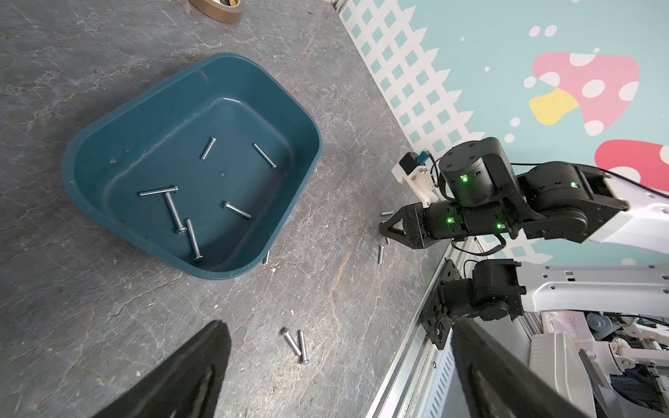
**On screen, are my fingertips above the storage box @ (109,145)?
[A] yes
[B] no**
B

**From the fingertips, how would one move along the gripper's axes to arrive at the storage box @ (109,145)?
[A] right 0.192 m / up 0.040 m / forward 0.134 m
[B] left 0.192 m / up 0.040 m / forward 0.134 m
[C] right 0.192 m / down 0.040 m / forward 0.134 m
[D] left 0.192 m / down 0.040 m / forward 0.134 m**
B

